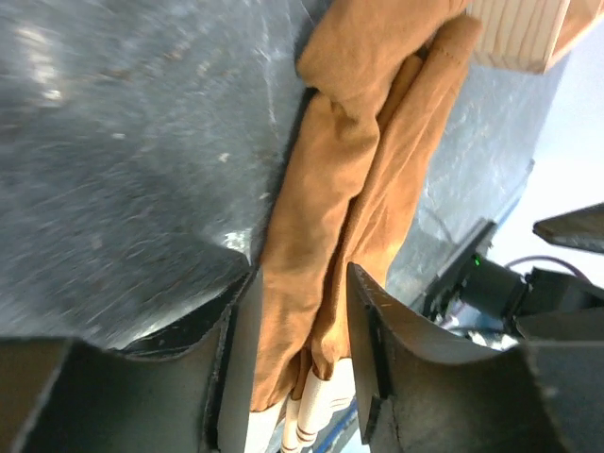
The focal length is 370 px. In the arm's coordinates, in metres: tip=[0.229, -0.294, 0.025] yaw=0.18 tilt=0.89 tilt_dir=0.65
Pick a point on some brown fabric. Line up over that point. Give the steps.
Brown fabric: pixel (391, 120)
Where the gripper would land: (298, 271)
Offset right in the picture ≈ 0.051 m
Offset up in the picture ≈ 0.053 m
Picture right, in the arm's axes = (cos(yaw), sin(yaw)) = (cos(0.18), sin(0.18)) = (0.984, 0.179)
Picture up, in the arm's axes = (-sin(yaw), cos(yaw)) = (-0.179, 0.984)
Move = offset right × picture right + offset up × picture up = 0.051 × (0.984, 0.179) + 0.053 × (-0.179, 0.984) = (0.041, 0.061) m
New position = tip + move = (0.229, -0.294) + (0.041, 0.061) = (0.270, -0.233) m
Distance to move = √(0.041² + 0.061²) = 0.073 m
Lined up before moving (within 0.02 m)? 0.073 ≥ 0.02, so no
